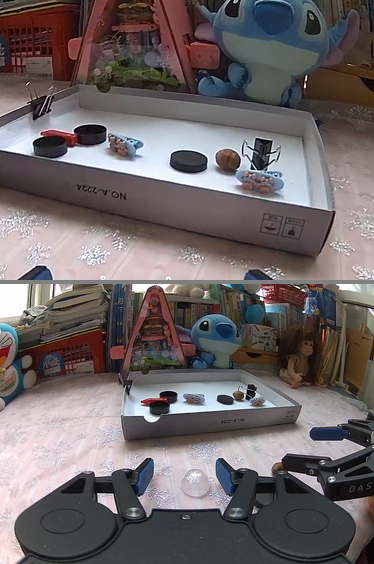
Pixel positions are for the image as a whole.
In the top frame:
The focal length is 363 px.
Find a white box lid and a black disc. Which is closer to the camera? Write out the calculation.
White box lid: at (155, 211), depth ≈ 23.8 cm
Black disc: at (188, 160), depth ≈ 31.7 cm
Compare the depths: 23.8 < 31.7
Closer to the camera: white box lid
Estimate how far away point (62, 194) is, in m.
0.26
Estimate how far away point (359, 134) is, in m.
0.42
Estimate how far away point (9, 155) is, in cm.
26.0
